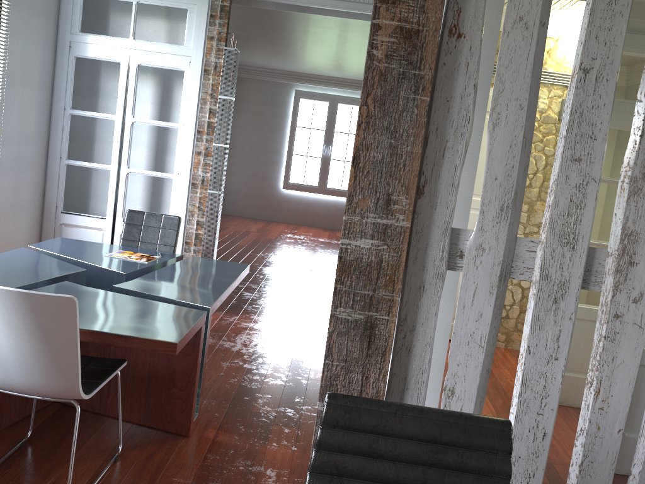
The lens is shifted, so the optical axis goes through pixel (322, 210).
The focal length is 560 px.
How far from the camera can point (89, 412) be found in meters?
3.00

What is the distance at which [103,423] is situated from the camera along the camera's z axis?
2907mm

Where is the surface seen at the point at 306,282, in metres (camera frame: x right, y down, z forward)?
(-0.19, 0.84, 6.59)

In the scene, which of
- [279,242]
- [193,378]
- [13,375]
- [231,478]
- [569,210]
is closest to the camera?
[569,210]

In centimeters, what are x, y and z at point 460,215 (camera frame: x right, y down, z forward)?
(44, 2, 177)

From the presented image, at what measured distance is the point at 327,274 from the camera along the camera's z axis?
23.5 feet

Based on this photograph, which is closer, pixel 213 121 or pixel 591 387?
pixel 591 387

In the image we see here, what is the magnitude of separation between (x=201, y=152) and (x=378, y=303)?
3.51 meters

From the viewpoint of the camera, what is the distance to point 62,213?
15.9 feet

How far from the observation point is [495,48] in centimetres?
171

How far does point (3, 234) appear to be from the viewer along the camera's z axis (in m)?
4.35

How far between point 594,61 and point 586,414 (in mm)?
957

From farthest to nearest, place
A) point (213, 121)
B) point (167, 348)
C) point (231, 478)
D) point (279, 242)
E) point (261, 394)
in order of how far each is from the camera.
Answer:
point (279, 242) > point (213, 121) > point (261, 394) > point (231, 478) > point (167, 348)

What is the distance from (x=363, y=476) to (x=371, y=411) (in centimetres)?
14

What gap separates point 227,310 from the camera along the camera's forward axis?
510cm

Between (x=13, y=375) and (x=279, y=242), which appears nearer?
(x=13, y=375)

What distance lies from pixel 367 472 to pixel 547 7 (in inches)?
48.1

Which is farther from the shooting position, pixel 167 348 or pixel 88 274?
pixel 88 274

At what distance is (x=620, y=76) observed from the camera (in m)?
6.57

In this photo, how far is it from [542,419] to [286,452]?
168 cm

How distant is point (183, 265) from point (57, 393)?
1.67 meters

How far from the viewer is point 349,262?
149cm

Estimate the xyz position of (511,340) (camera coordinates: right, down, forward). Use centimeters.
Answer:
(172, 118, 509)
